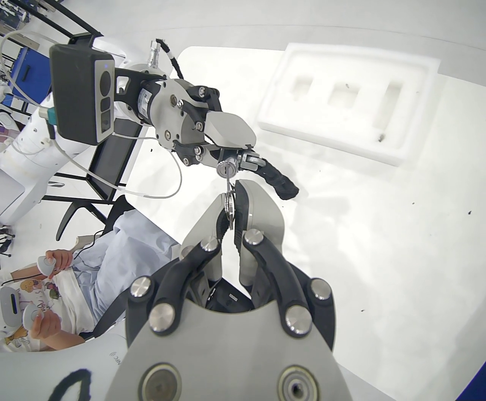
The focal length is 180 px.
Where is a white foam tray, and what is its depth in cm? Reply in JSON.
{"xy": [350, 111], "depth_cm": 35.7}
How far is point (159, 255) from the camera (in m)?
0.646
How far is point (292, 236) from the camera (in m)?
0.407
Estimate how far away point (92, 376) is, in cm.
25.2
